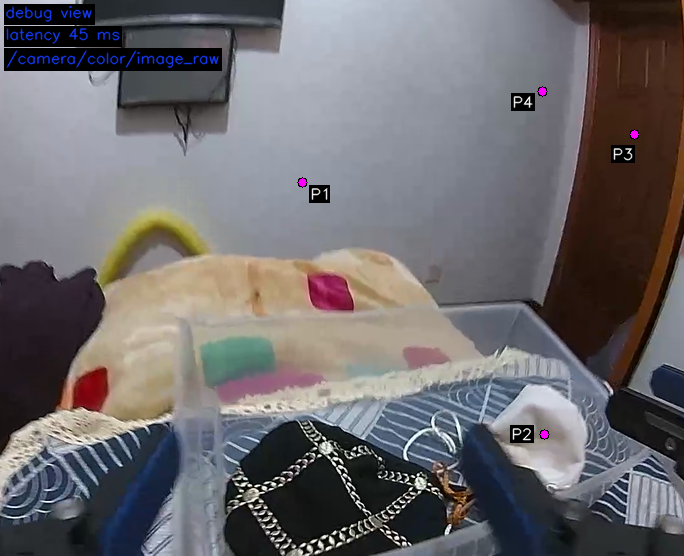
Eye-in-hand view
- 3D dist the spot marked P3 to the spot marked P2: 2.17 metres
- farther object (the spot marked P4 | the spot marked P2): The spot marked P4
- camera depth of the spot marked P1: 1.54 metres
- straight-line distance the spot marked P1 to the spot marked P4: 1.47 metres
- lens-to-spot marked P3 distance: 1.57 metres
